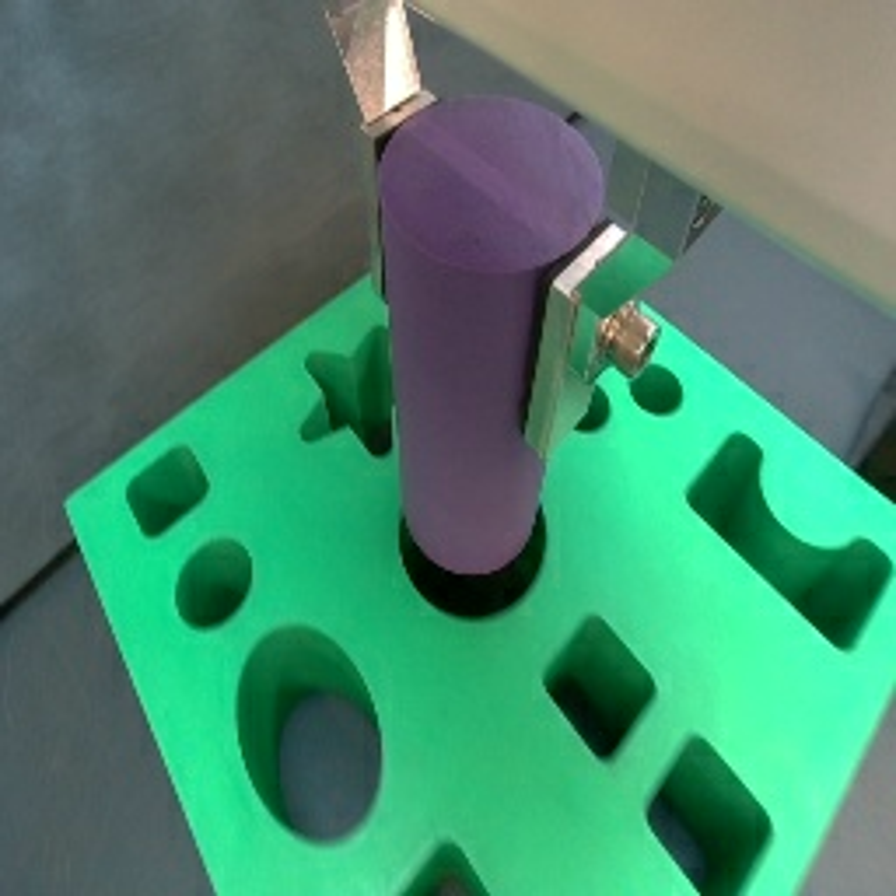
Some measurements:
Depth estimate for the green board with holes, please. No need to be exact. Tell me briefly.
Close to 17 cm.

